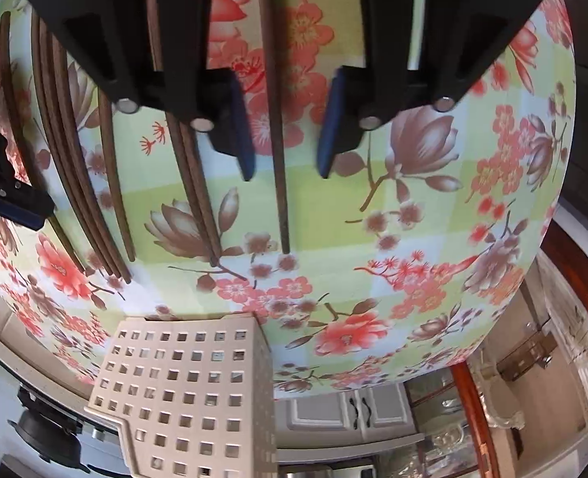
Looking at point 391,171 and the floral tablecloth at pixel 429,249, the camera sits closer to point 391,171.
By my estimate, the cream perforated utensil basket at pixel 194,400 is 13.7 cm from the camera.
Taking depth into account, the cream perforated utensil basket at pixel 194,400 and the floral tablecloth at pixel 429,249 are 20.0 cm apart.
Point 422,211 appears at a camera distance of 15.3 cm.
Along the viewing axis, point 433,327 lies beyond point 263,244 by 8.5 cm.
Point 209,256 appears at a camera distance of 16.3 cm.
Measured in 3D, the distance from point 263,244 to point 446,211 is 12.8 cm.
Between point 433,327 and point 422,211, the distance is 16.8 cm.
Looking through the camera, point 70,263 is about 16.2 cm away.
